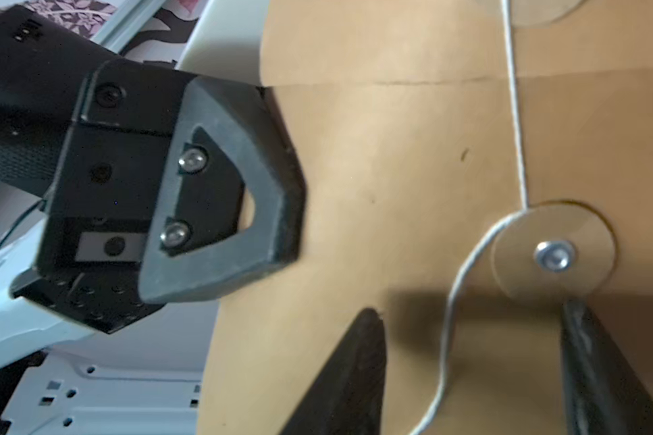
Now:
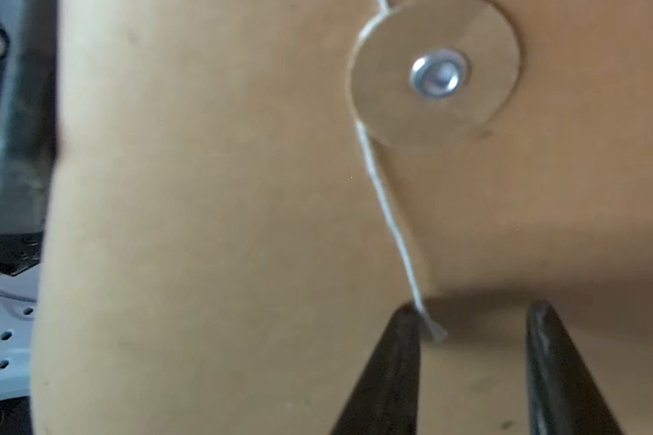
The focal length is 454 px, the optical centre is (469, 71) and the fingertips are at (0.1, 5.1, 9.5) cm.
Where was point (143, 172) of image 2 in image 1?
[351, 282]
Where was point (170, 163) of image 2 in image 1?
[370, 280]
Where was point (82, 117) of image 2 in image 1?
[324, 239]
